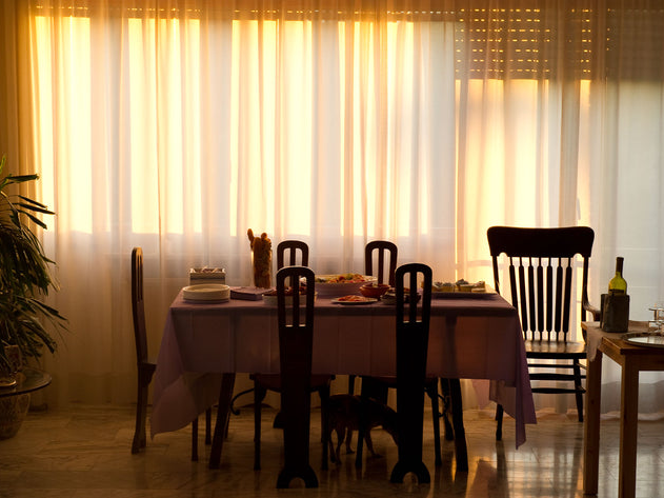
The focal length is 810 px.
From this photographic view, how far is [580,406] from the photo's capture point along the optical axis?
448 centimetres

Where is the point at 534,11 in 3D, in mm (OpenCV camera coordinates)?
(1175, -1384, 4728)

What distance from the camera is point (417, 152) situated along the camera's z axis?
4.77 m

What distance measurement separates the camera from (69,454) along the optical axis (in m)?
4.02

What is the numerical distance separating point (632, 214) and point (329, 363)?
224 cm

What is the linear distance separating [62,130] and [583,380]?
11.3 feet

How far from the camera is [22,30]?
468cm

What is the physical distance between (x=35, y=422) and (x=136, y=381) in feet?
2.05

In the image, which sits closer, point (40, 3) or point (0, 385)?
point (0, 385)

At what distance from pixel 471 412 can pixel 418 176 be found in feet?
4.67

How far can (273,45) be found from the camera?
15.6 ft

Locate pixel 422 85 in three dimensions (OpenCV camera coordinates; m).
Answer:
(0.53, -0.96, 4.77)

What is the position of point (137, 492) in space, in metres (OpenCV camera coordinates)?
(-0.86, 1.07, 3.53)

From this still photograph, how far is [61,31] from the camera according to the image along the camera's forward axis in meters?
4.68

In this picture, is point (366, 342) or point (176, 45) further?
point (176, 45)

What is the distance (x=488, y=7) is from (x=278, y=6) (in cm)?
123

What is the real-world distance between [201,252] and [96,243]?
0.63 meters

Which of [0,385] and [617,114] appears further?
[617,114]

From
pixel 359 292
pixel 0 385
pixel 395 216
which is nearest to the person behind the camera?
pixel 0 385

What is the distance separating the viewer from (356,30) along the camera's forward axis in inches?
188

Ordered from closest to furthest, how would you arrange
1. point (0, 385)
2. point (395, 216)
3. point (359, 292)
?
point (0, 385)
point (359, 292)
point (395, 216)

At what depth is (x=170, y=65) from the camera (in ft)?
15.6

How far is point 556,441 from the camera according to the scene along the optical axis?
4.27m
